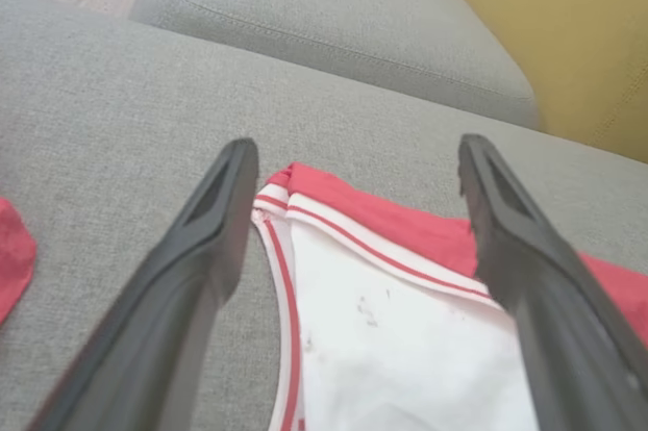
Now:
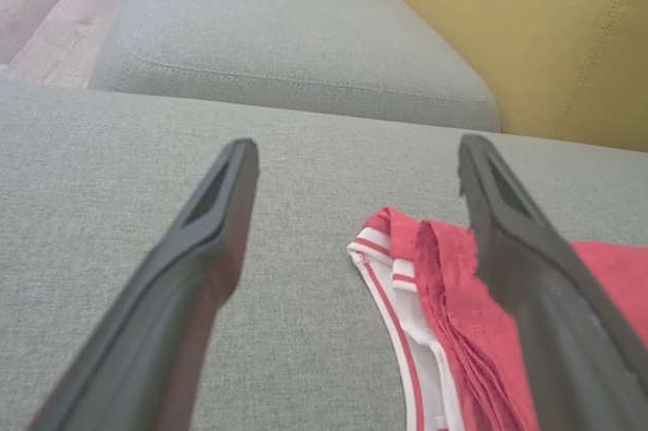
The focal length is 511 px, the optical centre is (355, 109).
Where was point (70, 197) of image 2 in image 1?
[128, 132]
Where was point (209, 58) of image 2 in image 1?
[259, 11]
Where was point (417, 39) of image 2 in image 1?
[465, 24]
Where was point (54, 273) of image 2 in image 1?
[112, 212]
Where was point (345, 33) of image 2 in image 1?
[395, 7]
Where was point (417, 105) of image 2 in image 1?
[460, 92]
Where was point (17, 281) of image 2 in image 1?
[73, 215]
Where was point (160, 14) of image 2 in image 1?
out of view
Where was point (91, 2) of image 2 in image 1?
out of view
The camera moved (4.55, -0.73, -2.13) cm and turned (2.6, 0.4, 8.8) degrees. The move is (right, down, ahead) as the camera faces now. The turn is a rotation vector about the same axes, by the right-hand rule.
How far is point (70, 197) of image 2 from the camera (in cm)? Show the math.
In image 1: (128, 132)
Lens distortion: small
Without the rotation = (128, 132) rotated by (-2.6, -0.4, -8.8) degrees = (131, 190)
Disparity in x = 131 - 70 = 61 px
Pixels from centre = 131 - 355 = -224 px
Depth = (focal length * move right - pixels from centre * move ahead) / disparity = (511 * 4.55 - (-224) * (-2.13)) / 61 = (2325.05 - 477.12) / 61 = 1847.93 / 61 = 30.3 cm
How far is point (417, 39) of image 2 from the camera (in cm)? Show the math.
In image 1: (465, 24)
Lens distortion: small
Without the rotation = (465, 24) rotated by (-2.6, -0.4, -8.8) degrees = (448, 32)
Disparity in x = 448 - 417 = 31 px
Pixels from centre = 448 - 355 = 93 px
Depth = (focal length * move right - pixels from centre * move ahead) / disparity = (511 * 4.55 - 93 * (-2.13)) / 31 = (2325.05 - (-198.09)) / 31 = 2523.14 / 31 = 81.4 cm
